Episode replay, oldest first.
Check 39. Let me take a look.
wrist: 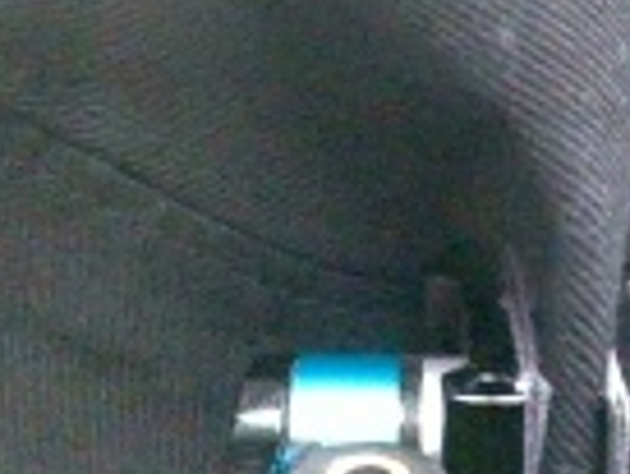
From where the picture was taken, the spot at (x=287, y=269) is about 128mm away.
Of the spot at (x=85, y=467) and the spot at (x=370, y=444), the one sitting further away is the spot at (x=85, y=467).
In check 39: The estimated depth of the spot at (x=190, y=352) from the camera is 131mm.
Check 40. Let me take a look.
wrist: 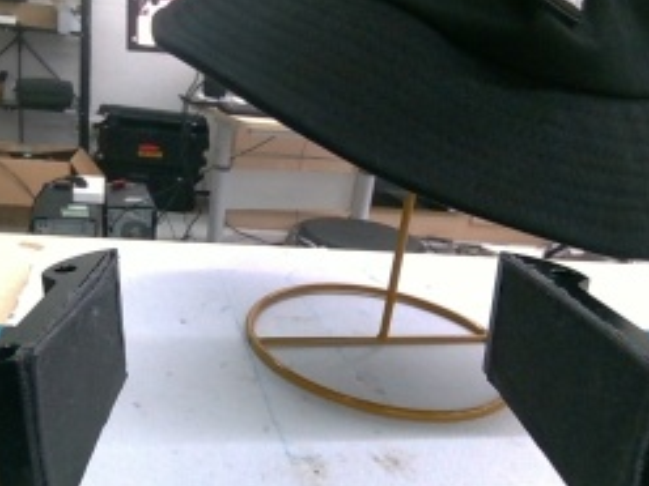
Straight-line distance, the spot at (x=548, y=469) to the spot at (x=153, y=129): 2622mm.
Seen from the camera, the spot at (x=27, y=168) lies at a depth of 2220mm.
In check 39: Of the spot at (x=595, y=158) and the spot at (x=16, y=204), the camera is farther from the spot at (x=16, y=204).
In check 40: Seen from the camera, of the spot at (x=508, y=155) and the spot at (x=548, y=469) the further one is the spot at (x=548, y=469).
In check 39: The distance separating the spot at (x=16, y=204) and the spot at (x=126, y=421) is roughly 31mm.
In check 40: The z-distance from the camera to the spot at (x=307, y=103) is 199mm.
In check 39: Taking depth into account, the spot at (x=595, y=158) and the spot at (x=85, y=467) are 80mm apart.
